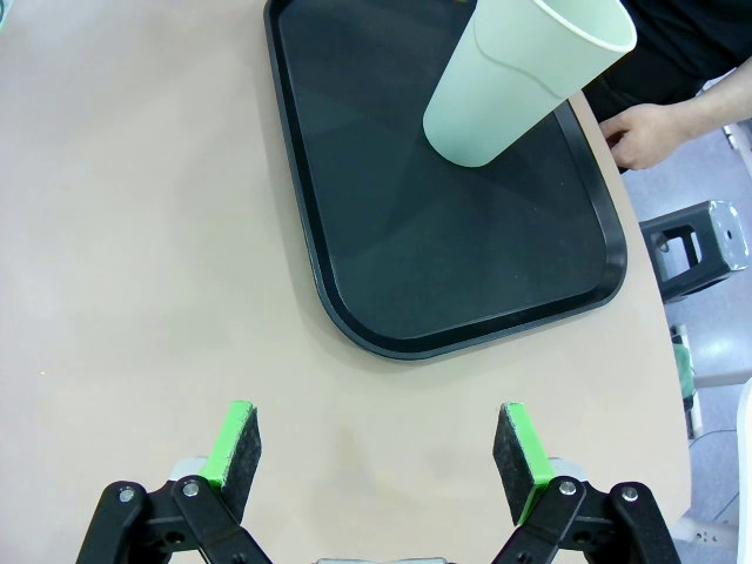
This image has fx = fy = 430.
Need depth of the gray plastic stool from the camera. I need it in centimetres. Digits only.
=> 109.9
